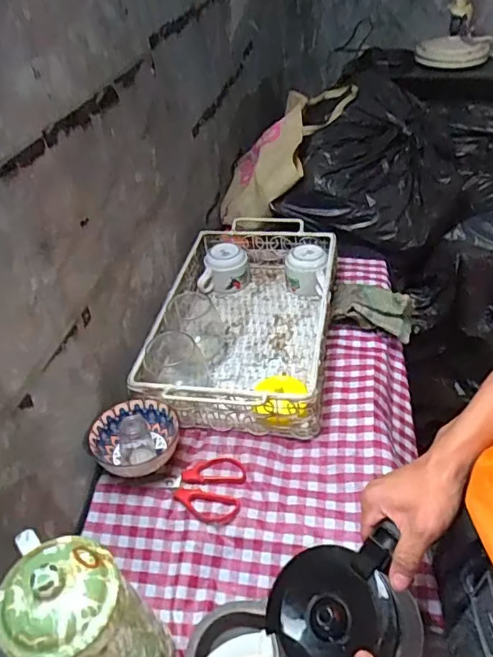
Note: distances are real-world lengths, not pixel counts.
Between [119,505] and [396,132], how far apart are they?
91.7 cm

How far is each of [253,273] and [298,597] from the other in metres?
0.62

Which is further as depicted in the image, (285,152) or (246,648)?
(285,152)

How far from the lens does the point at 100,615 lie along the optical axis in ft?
1.29

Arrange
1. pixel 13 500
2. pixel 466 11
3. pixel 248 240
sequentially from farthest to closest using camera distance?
pixel 466 11
pixel 248 240
pixel 13 500

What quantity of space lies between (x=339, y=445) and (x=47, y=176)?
46.3cm

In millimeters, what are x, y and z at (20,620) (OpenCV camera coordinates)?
(-166, 214, 383)

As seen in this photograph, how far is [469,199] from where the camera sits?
3.791 feet

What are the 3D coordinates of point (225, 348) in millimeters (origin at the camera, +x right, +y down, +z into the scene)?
(-34, 32, 829)

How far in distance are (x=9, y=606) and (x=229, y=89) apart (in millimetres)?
1146

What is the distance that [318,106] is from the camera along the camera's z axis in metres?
1.15

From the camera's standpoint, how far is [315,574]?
0.46 metres

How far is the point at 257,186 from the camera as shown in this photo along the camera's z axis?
103.4 cm

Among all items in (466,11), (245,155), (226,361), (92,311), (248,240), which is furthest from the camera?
(466,11)

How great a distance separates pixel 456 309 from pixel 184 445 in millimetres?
619

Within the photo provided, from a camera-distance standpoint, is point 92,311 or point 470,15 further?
point 470,15

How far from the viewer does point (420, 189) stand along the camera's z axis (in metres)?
1.05

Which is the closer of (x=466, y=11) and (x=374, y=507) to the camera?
(x=374, y=507)

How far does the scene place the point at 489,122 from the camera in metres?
1.35

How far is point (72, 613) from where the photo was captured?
38.7 cm

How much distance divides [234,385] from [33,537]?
354 mm

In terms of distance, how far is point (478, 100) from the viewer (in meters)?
1.36

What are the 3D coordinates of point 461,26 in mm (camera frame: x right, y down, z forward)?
(581, -818, 1409)
